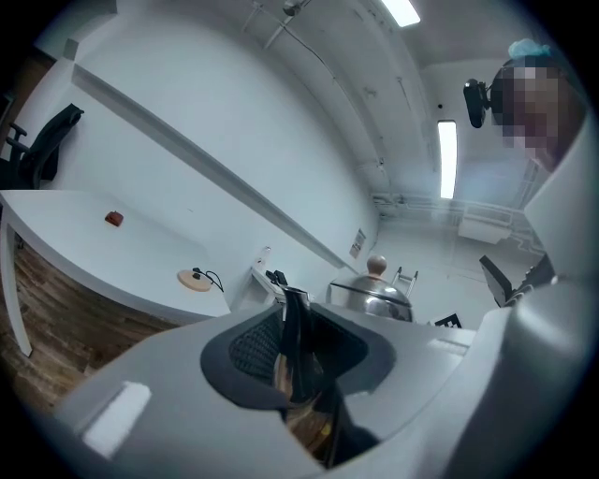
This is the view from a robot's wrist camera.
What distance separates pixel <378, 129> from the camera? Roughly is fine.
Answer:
About 1.69 meters.
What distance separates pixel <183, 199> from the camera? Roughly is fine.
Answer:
About 1.04 meters.
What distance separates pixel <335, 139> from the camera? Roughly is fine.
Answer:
About 1.86 meters.
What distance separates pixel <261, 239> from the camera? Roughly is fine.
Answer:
About 1.61 meters.
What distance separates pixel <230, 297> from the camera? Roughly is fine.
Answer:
About 1.50 meters.
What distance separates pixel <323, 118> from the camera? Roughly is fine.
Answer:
About 1.63 meters.
